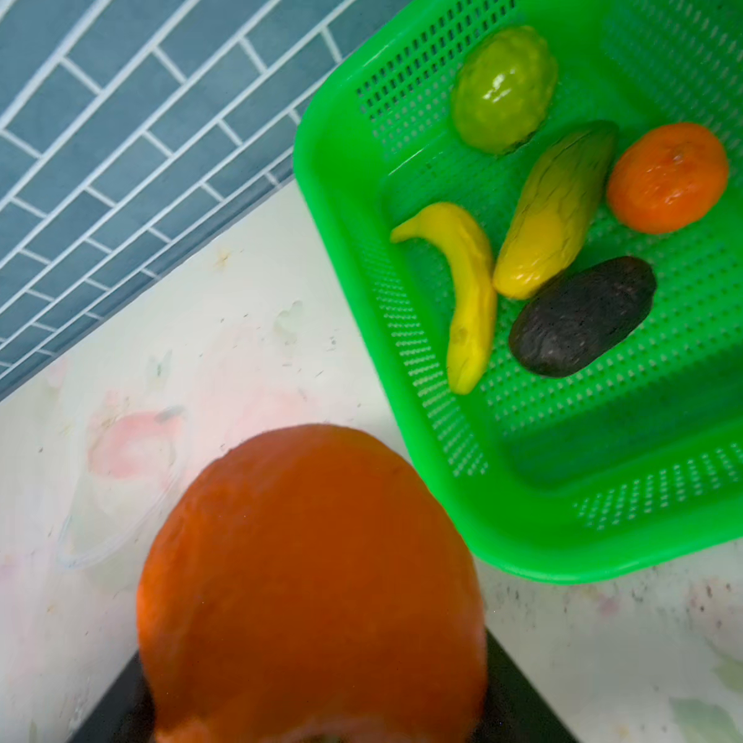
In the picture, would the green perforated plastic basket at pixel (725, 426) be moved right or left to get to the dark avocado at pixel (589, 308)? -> left
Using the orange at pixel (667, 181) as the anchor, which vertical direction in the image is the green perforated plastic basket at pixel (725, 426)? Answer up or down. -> down
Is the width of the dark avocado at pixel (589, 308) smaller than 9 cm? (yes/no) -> yes
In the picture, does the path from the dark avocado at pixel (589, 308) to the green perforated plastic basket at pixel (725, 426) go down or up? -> down
